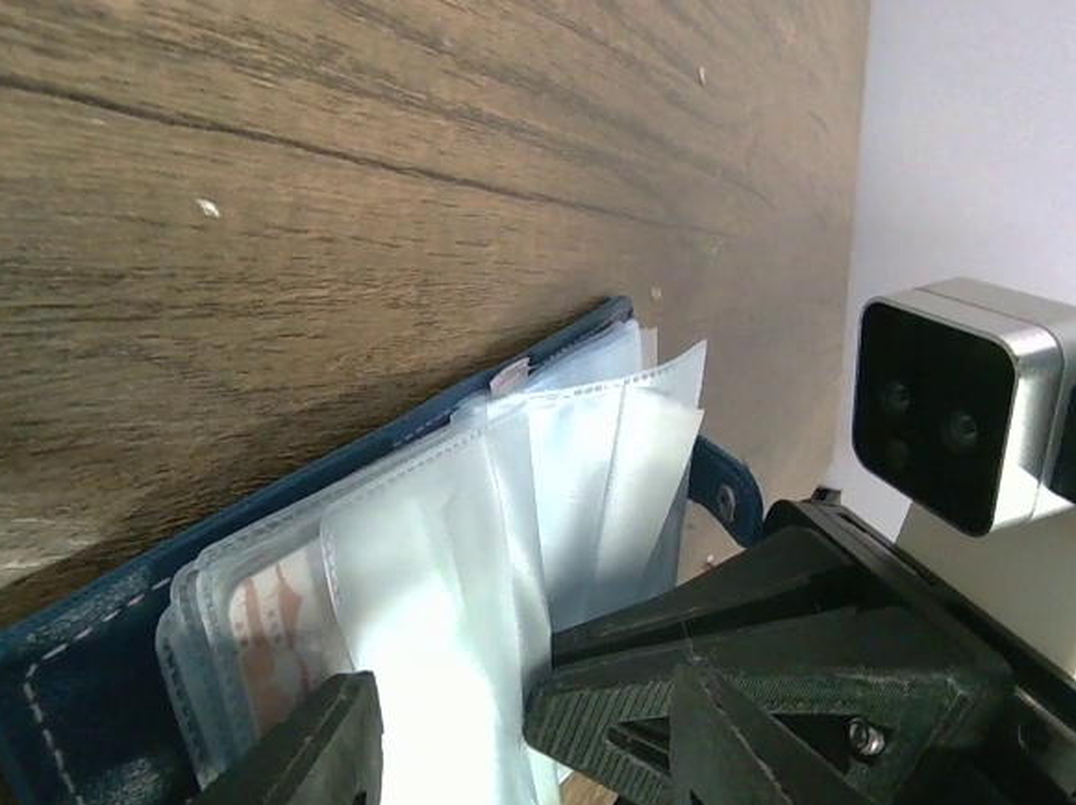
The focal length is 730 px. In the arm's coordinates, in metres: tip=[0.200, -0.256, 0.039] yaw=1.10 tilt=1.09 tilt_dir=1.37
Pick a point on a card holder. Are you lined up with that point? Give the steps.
Card holder: at (67, 694)
Spot straight below the gripper: (402, 678)
Error right in the image: about -0.040 m
Error up in the image: about 0.015 m (measured parallel to the ground, though from here the point appears below the landing spot)
Image right, in the arm's axes = (cos(yaw), sin(yaw)) = (cos(1.10), sin(1.10)) = (0.454, 0.891)
Image up, in the arm's axes = (-sin(yaw), cos(yaw)) = (-0.891, 0.454)
Move = error right * image right + error up * image up = -0.040 * (0.454, 0.891) + 0.015 * (-0.891, 0.454) = (-0.032, -0.029) m
Target = tip + move = (0.200, -0.256) + (-0.032, -0.029) = (0.168, -0.285) m
Distance to move = sqrt((-0.032)^2 + (-0.029)^2) = 0.043 m
Lined up (within 0.02 m)? 0.043 >= 0.02, so no
